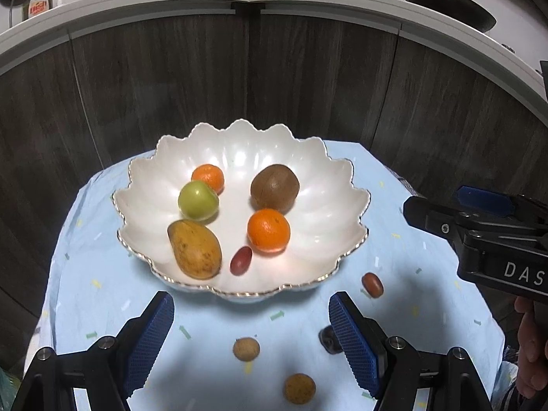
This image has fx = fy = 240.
The larger orange at (268, 227) has a width of 4.4cm.
The breadth of the green apple at (198, 202) is about 4.7cm.
Of the larger orange at (268, 227) and the scalloped white bowl at (328, 207), the one farther from the camera is the scalloped white bowl.
Relative to the camera, the green apple at (198, 202) sits at a depth of 26.0cm.
